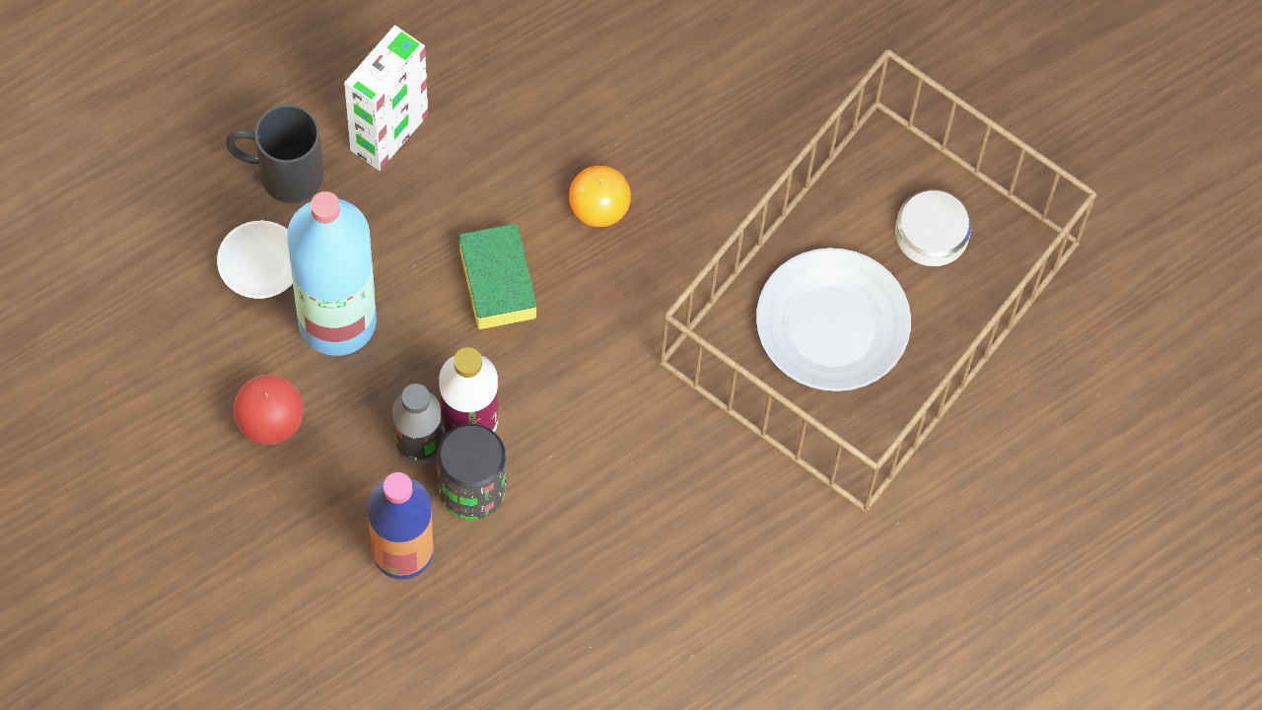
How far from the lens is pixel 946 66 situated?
429.4 cm

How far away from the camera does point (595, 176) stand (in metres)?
4.156

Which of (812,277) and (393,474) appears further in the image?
(812,277)

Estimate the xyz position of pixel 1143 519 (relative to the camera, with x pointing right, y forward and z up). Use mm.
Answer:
(569, 4088, -182)

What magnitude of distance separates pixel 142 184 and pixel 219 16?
9.10 inches

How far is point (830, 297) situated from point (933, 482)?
0.247 meters

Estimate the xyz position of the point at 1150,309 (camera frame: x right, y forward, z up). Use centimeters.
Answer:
(59.0, 418.5, 5.2)

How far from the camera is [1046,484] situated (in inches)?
161.42

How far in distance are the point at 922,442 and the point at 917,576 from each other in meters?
0.156

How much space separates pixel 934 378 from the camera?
4.144 meters

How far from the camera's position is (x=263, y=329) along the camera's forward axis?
13.581ft

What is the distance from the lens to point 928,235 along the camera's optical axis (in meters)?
4.172

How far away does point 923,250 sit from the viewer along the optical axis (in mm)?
4166

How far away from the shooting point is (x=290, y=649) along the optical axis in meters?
3.999

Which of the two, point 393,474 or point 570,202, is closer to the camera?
point 393,474

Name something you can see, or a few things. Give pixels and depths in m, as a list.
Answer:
- sponge (497, 276): 4.132 m

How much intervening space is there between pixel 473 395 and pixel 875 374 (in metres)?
0.467
